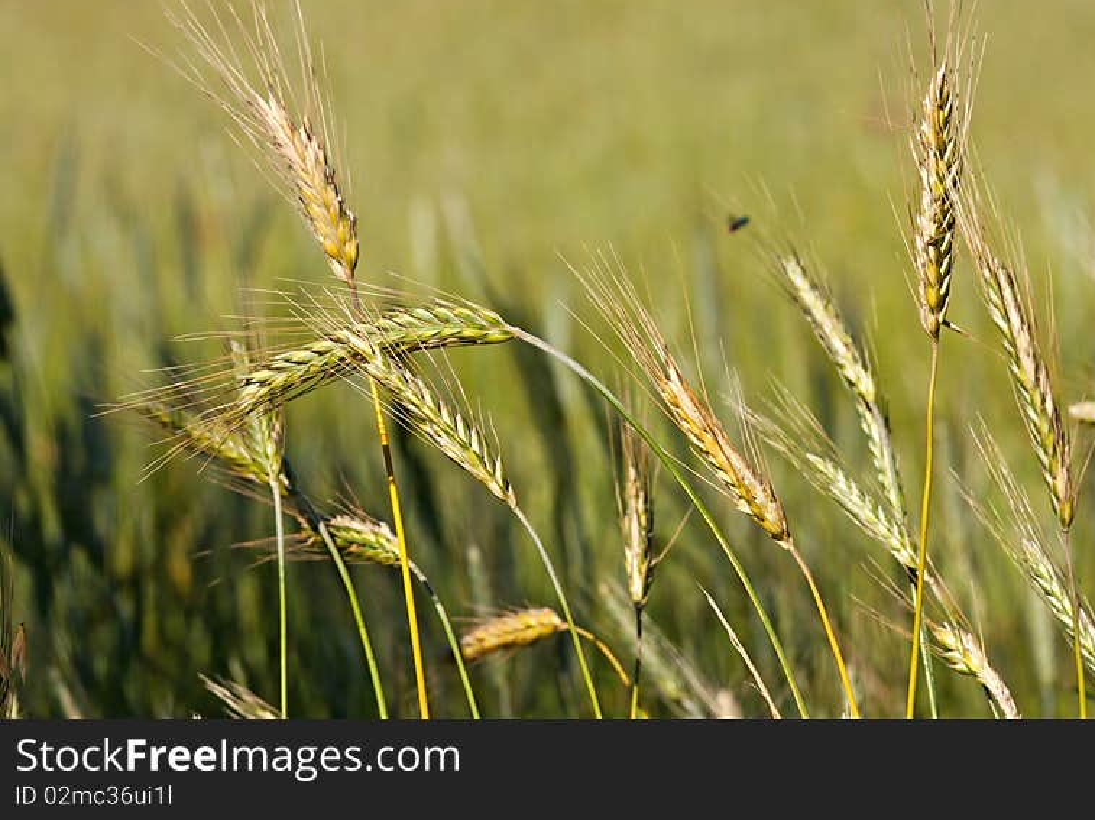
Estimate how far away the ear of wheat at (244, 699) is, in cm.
190.6
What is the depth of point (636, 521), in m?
1.893
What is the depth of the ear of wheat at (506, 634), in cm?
192.4
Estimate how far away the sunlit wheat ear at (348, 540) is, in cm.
189.9
